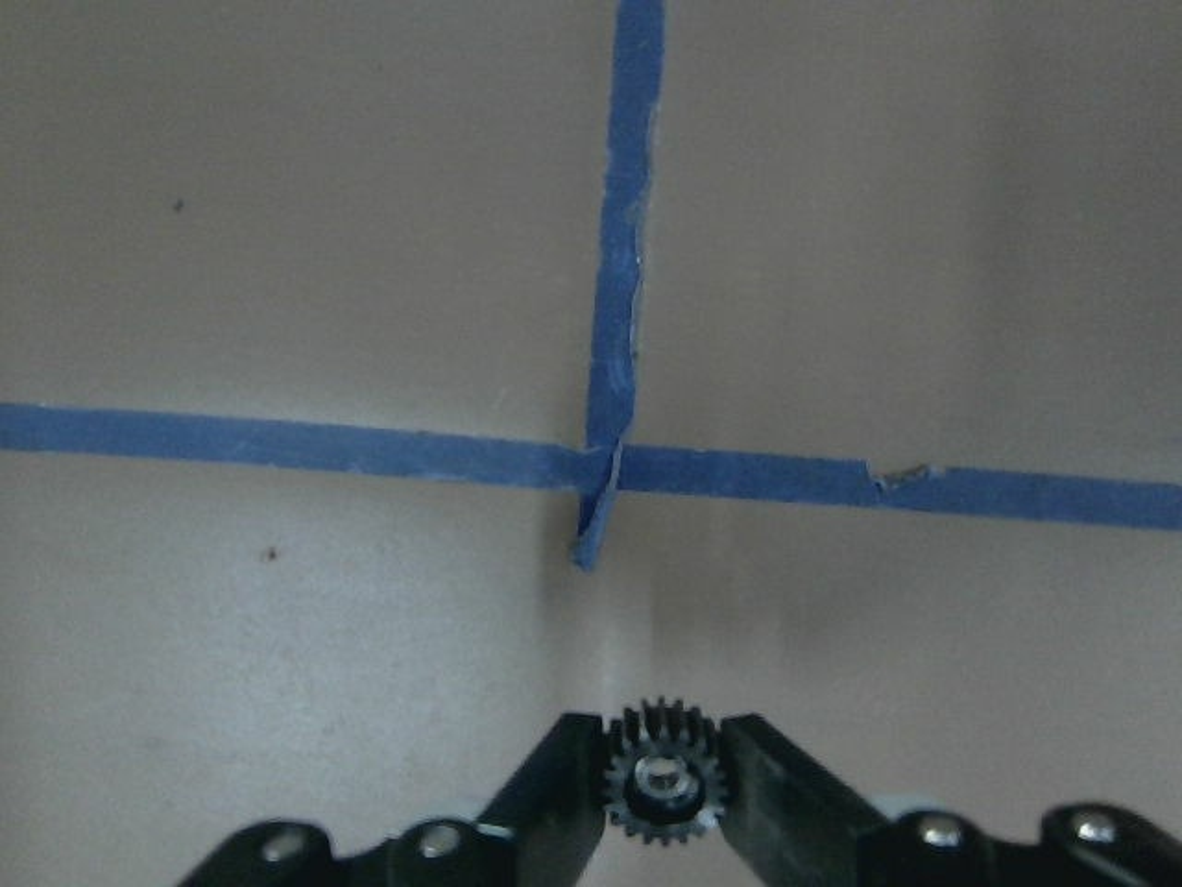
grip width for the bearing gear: 2 centimetres
